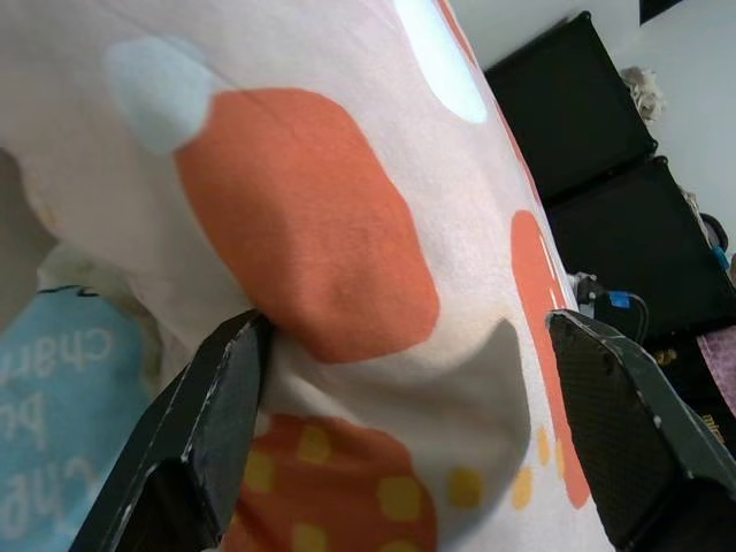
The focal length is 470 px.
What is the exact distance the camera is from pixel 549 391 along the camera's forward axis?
0.119 metres

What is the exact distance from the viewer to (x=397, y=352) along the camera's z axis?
0.306 feet

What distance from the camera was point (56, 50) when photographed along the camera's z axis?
0.287 ft

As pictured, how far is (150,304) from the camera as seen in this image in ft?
0.356

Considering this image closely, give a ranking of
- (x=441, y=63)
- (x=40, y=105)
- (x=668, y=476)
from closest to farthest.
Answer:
(x=668, y=476), (x=40, y=105), (x=441, y=63)

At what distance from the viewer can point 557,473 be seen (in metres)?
0.121

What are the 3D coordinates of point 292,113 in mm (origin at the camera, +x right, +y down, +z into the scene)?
(-15, -31, 89)

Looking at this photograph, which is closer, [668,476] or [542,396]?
[668,476]

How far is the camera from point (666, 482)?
0.068 m

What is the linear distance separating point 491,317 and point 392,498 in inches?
1.80

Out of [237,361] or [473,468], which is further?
[473,468]

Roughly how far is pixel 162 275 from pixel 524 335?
86mm

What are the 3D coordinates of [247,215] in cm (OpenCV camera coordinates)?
(-2.3, -1.1, 8.7)

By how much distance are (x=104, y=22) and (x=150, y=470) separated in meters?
0.078

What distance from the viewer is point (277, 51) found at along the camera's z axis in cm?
9.2

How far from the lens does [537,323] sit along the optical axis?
12.5 cm

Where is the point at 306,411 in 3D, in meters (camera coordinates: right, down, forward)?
(-0.013, 0.028, 0.096)

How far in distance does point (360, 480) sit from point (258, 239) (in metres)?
0.057

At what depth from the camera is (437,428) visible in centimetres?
10.2

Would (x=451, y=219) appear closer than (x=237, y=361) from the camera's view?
No

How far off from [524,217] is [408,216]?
0.227ft

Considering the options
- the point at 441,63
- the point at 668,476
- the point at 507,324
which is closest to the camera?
the point at 668,476
